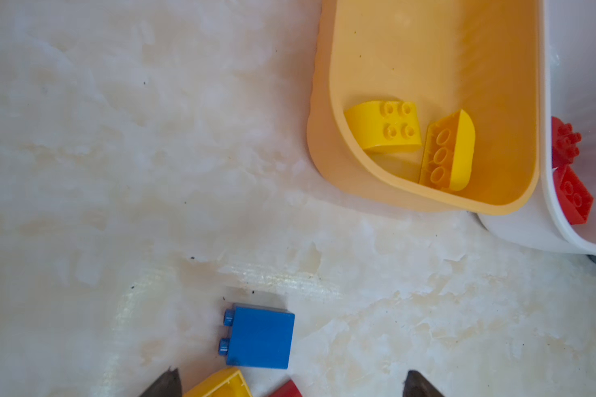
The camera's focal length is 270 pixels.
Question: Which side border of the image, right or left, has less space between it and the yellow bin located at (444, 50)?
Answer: right

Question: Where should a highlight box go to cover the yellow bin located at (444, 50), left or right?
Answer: right

